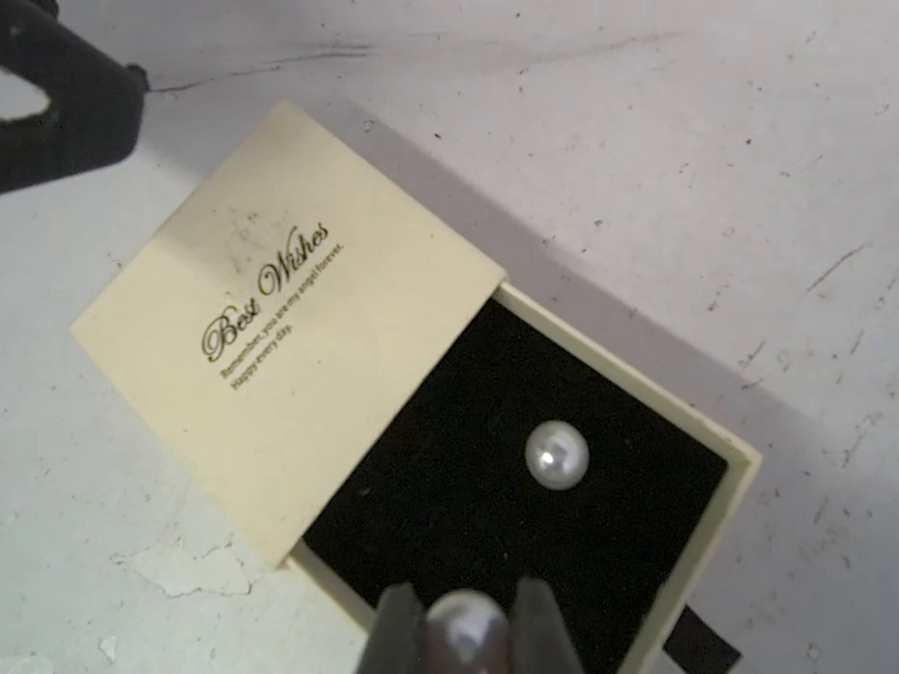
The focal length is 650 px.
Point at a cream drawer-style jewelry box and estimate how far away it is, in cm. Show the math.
Location: (332, 355)
Endpoints: (152, 238), (671, 626)
Size in pixels = sqrt((671 - 152)**2 + (626 - 238)**2) = 648 px
Real size ~ 15.0 cm
Distance = focal length * real size / size in pixels = 650 * 15.0 / 648 = 15.0 cm
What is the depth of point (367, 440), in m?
0.146
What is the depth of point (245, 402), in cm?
15.1
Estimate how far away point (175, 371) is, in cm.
15.6
